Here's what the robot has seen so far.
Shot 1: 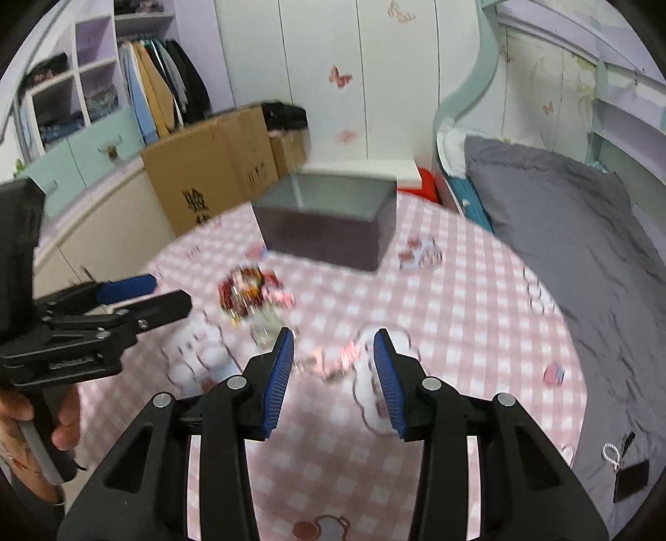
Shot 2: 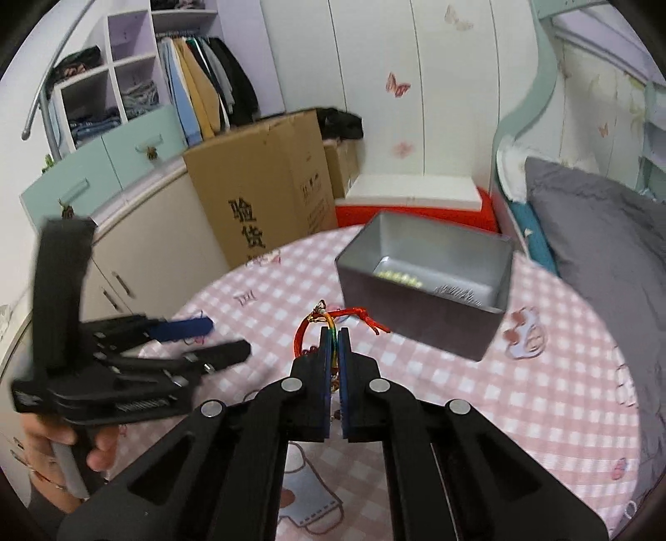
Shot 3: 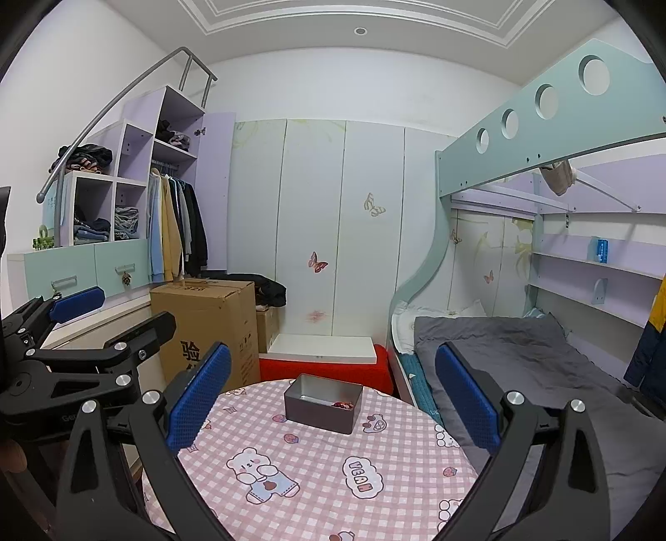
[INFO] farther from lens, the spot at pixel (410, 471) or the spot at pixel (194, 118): The spot at pixel (194, 118)
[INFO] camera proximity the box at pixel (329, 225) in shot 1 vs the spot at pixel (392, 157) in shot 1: The box at pixel (329, 225) in shot 1
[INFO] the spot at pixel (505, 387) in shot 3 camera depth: 80.9 cm
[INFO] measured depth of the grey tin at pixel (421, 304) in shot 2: 18.4 cm
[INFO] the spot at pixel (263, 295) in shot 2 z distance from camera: 29.5 cm
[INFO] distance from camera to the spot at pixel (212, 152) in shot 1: 72.5 cm
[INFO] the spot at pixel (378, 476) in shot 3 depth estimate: 32.1 cm
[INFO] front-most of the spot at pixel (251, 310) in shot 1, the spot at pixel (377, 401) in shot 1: The spot at pixel (377, 401) in shot 1
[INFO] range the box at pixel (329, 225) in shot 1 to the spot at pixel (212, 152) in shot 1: 71.6 cm
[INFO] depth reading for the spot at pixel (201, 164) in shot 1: 76.0 cm
